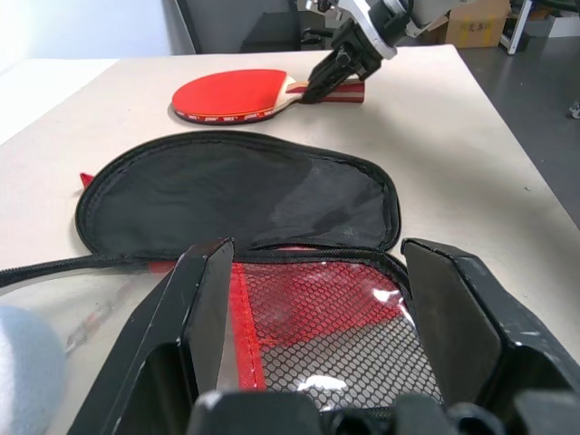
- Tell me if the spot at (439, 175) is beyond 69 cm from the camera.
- no
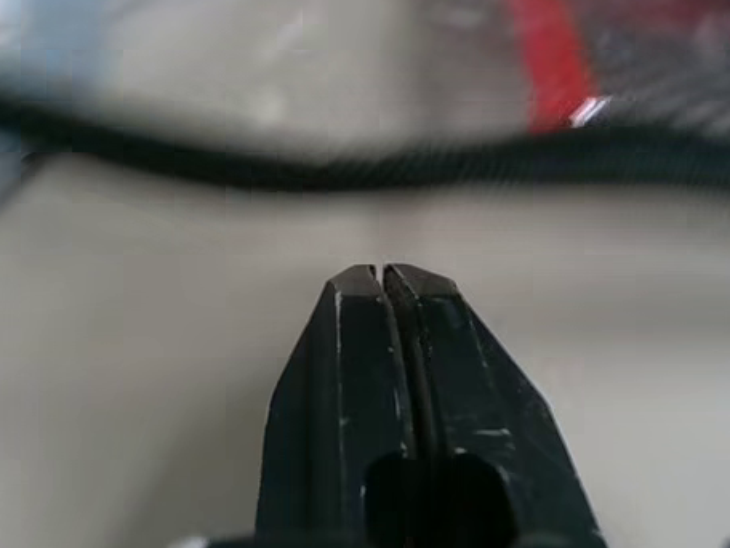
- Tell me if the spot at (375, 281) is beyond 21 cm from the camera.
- no
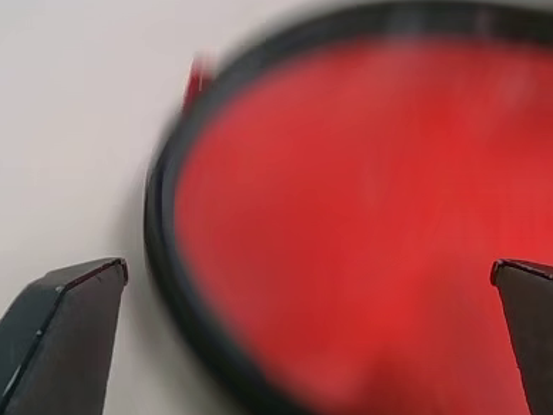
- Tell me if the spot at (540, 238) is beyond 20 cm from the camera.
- no
